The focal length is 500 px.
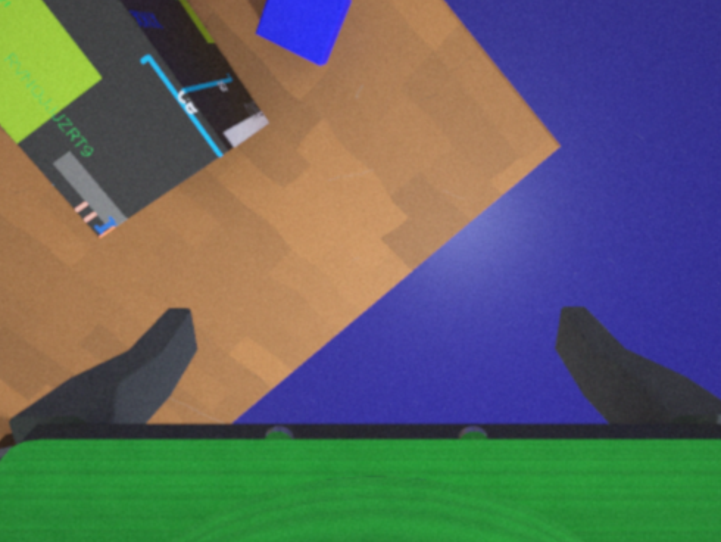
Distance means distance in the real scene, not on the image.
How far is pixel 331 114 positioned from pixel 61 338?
27.5 centimetres

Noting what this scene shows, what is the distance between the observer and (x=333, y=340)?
142.9 centimetres

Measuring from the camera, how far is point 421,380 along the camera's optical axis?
1.48 meters

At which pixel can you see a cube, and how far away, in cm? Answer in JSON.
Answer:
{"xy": [303, 13], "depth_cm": 26.5}

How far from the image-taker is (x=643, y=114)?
3.778 ft

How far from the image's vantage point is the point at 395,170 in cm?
33.5

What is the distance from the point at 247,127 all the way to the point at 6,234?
214 millimetres

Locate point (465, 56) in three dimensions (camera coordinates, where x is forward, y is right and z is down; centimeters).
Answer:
(30.5, 6.4, -13.1)

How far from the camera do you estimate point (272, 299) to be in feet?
1.24

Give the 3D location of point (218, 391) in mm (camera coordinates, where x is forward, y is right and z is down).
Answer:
(414, -116, 98)

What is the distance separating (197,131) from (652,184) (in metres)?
1.27

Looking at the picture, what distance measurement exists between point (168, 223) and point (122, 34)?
6.20 inches

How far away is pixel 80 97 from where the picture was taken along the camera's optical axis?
0.23 meters

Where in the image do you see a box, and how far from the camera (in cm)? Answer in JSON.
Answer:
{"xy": [75, 50], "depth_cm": 22.1}

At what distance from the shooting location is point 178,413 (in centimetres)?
42.4

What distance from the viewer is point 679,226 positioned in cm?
125.8
